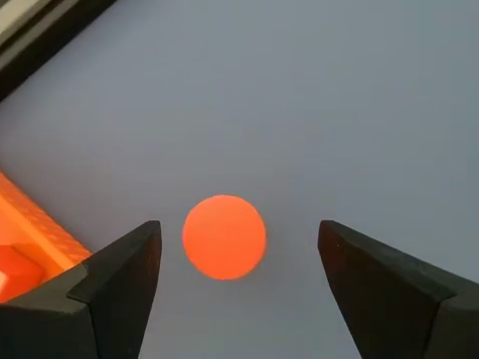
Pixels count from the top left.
width across the round-ended orange block seen at column 224, row 231 ... 1 inch.
viewer distance to the round-ended orange block seen at column 224, row 231 ... 4 inches.
